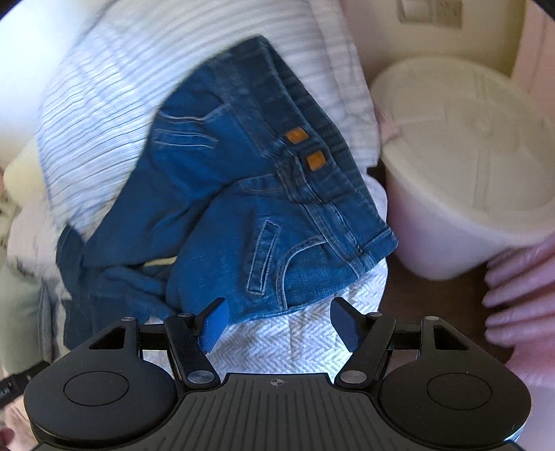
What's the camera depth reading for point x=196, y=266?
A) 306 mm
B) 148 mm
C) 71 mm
A) 306 mm

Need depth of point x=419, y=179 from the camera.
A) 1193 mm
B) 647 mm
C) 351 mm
C) 351 mm

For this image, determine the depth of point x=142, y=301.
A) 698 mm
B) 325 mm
B) 325 mm

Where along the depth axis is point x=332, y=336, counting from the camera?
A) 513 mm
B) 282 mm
B) 282 mm

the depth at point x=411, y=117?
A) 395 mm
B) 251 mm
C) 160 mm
A) 395 mm

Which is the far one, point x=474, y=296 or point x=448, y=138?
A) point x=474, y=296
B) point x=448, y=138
A) point x=474, y=296

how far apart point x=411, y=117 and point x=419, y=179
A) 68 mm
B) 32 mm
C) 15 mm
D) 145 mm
D) 145 mm

